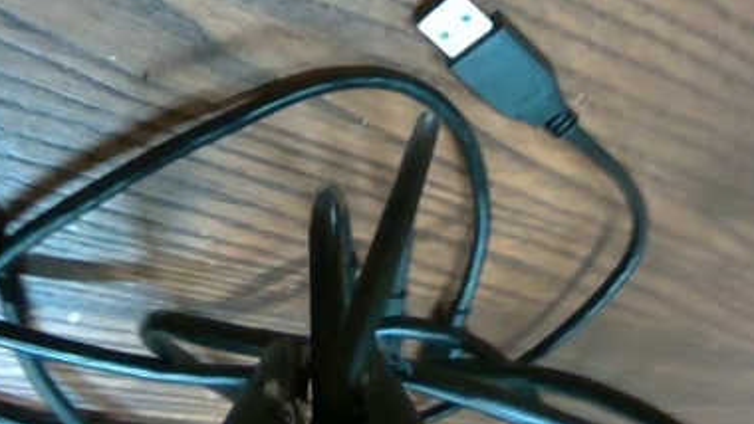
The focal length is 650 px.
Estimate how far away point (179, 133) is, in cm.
13.6
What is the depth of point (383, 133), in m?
0.15
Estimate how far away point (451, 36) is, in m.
0.14
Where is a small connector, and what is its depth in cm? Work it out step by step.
Pixel: (499, 62)
Opposite edges: (474, 90), (525, 40)
Apparent size = √((525 - 474)² + (90 - 40)²) = 71 px
True size ≈ 1.6 cm
Distance from the camera = focal length × true size / apparent size = 650 × 1.6 / 71 = 14.6 cm
